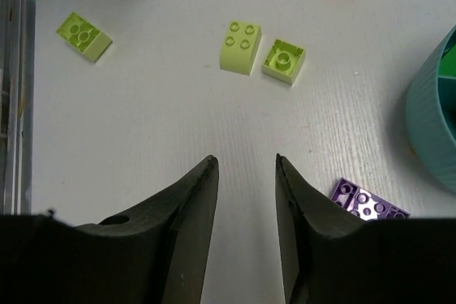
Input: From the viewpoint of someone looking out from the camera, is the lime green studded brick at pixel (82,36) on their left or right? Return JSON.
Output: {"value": "left"}
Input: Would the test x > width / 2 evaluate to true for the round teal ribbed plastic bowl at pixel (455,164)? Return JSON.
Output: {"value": "yes"}
